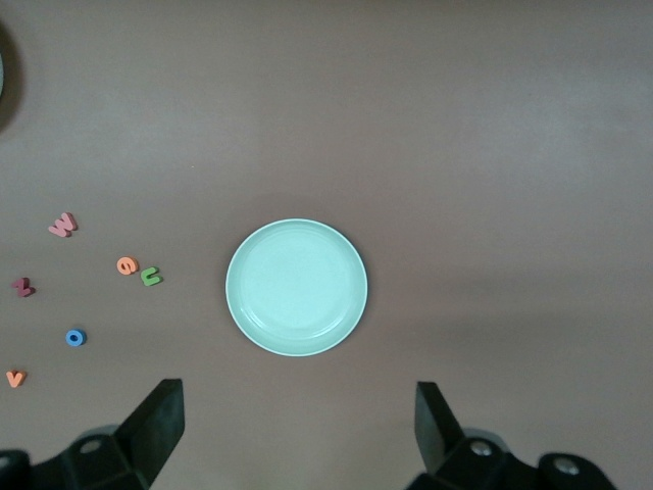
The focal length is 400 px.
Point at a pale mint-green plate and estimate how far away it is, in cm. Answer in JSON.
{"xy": [296, 276], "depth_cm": 57.0}
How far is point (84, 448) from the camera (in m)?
0.104
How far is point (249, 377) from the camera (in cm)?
60.0
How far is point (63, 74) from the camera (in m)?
0.534
